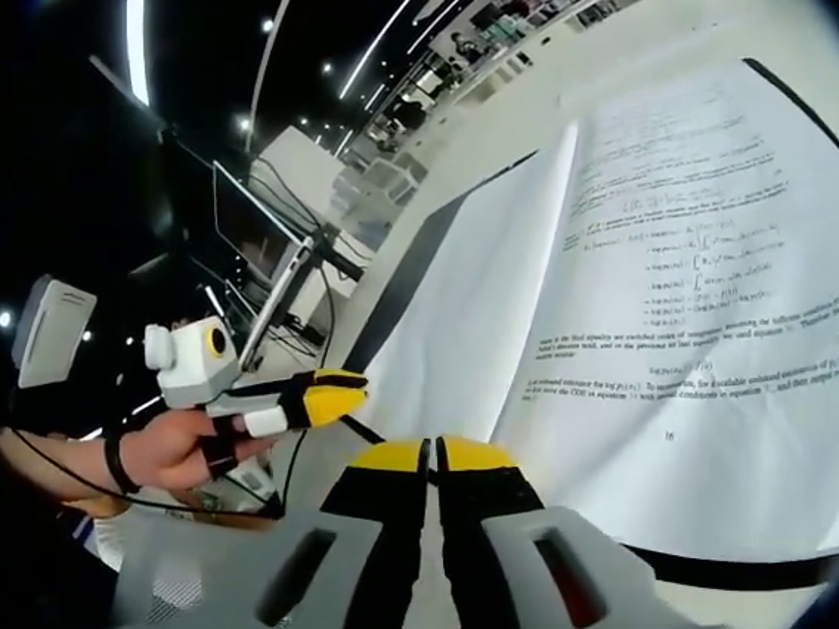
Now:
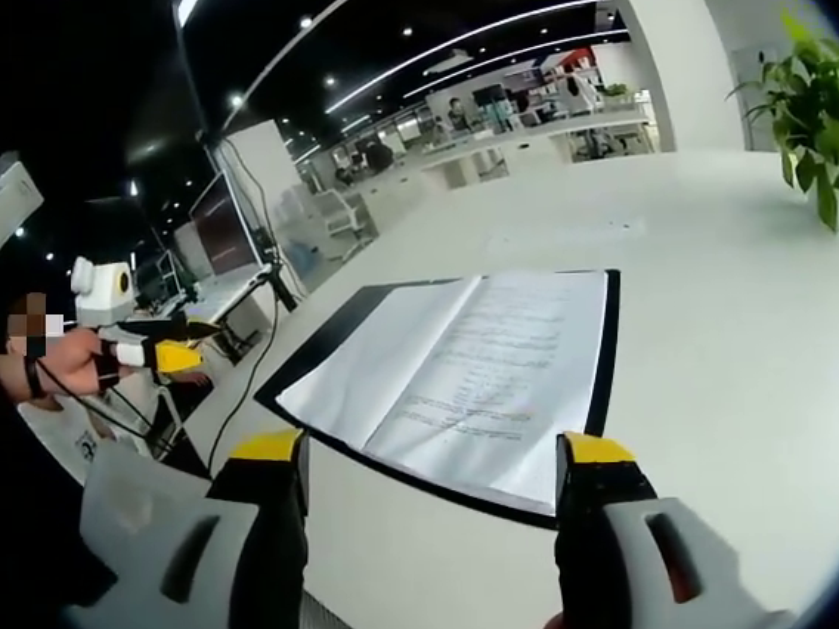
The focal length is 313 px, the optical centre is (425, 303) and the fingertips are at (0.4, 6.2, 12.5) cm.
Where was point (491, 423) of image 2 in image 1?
[762, 349]
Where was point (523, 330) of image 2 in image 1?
[698, 149]
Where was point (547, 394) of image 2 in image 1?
[830, 242]
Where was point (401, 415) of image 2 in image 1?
[541, 392]
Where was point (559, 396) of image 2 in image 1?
out of view
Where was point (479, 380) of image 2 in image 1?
[682, 257]
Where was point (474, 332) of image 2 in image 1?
[619, 181]
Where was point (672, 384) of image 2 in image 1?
out of view
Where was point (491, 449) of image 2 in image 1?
[796, 423]
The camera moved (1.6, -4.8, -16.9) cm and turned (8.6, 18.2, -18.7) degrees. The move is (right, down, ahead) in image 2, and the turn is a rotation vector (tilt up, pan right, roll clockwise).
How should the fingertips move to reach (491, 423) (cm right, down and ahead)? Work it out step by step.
Match in image 1: (762, 349)
Lens distortion: too large to triangulate
Estimated depth ~ 23.9 cm
Right of the camera ~ 5.4 cm
Down from the camera ~ 9.8 cm
From the fingertips = (right, down, depth) - fingertips = (5.4, 9.8, 23.9) - (0.4, 6.2, 12.5) = (5.0, 3.6, 11.4) cm
Is that point where the fingertips would close? no
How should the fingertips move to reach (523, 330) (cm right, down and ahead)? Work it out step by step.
Match in image 1: (698, 149)
Lens distortion: too large to triangulate
Estimated depth ~ 32.4 cm
Right of the camera ~ 10.6 cm
Down from the camera ~ 2.8 cm
From the fingertips = (right, down, depth) - fingertips = (10.6, 2.8, 32.4) - (0.4, 6.2, 12.5) = (10.2, -3.4, 19.9) cm
Is that point where the fingertips would close? no
